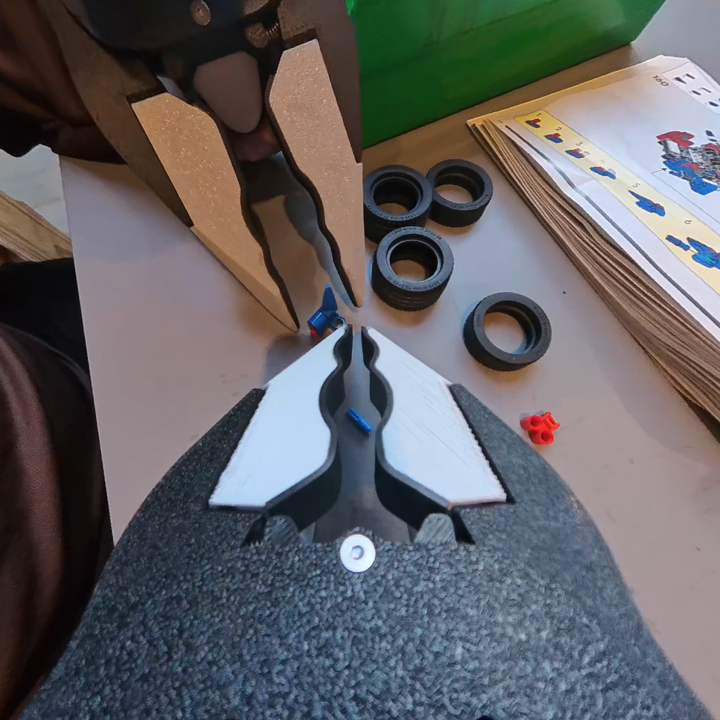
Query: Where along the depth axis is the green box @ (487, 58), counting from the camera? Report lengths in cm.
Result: It's 19.6 centimeters away.
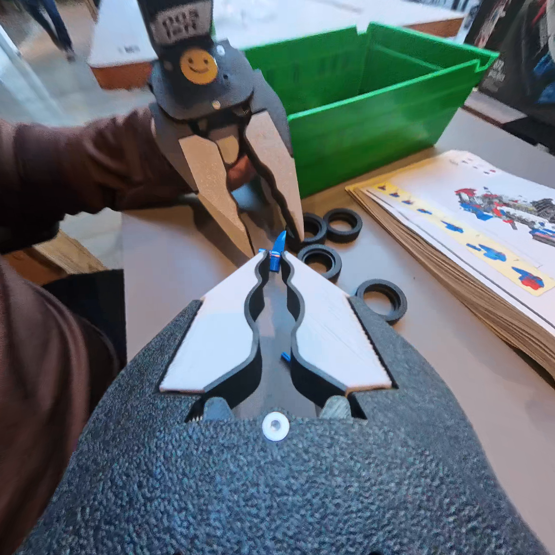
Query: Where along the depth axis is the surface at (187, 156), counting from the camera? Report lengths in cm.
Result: It's 17.0 centimeters away.
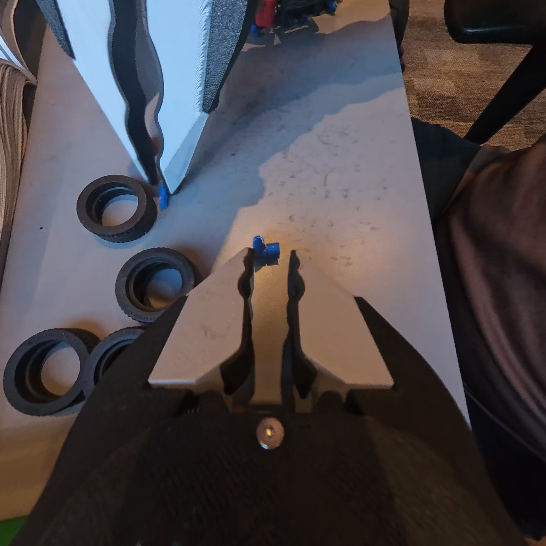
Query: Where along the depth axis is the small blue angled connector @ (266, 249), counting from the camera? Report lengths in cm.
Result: It's 13.9 centimeters away.
